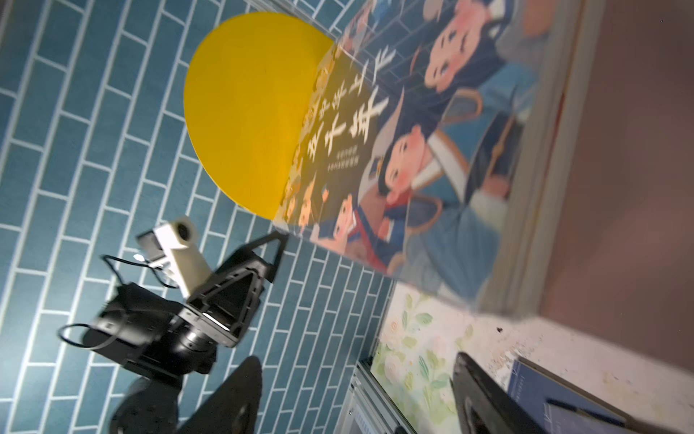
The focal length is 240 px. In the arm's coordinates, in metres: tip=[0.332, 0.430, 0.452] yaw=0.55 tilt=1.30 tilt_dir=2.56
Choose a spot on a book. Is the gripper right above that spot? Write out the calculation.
Book: pixel (432, 150)
Where the gripper would land: (646, 388)
Gap right in the image ≈ 0.057 m (measured in the arm's xy plane; from this camera angle, the point appears left of the landing spot)
Gap up in the image ≈ 0.057 m
Image right, in the arm's axes = (cos(yaw), sin(yaw)) = (cos(0.55), sin(0.55)) = (0.853, 0.523)
Image up, in the arm's axes = (-sin(yaw), cos(yaw)) = (-0.523, 0.853)
Move = gap right × image right + gap up × image up = 0.057 × (0.853, 0.523) + 0.057 × (-0.523, 0.853) = (0.019, 0.078) m
Target = tip + move = (0.332, 0.430) + (0.019, 0.078) = (0.351, 0.508) m
Distance to move = √(0.019² + 0.078²) = 0.080 m
Lined up (within 0.02 m)? 0.080 ≥ 0.02, so no
